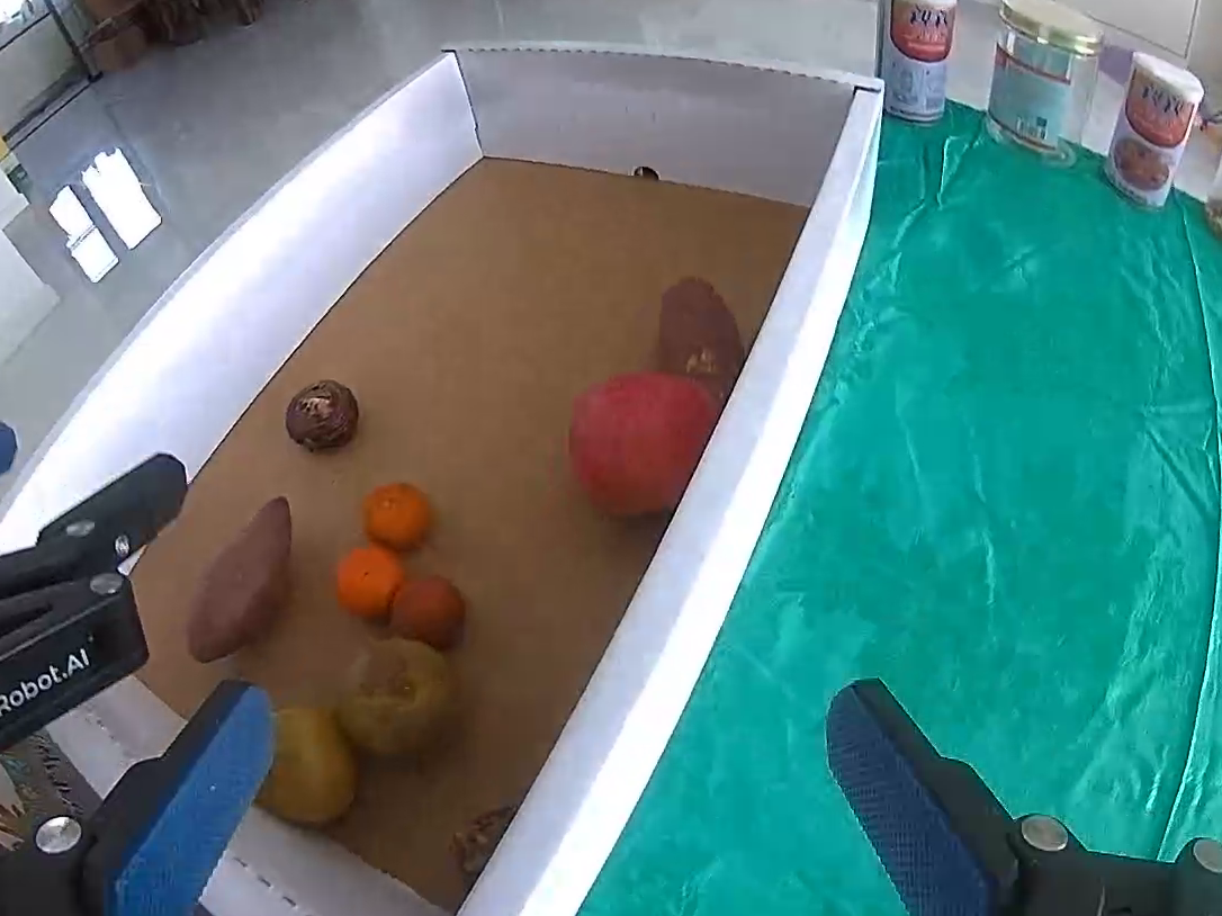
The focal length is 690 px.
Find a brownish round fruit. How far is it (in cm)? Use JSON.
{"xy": [425, 612], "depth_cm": 27.9}
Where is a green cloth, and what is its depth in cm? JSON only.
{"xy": [1120, 531], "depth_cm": 24.9}
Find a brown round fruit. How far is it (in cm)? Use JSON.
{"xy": [401, 693], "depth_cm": 25.3}
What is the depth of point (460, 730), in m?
0.267
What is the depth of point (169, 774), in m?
0.084
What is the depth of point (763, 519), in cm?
27.9
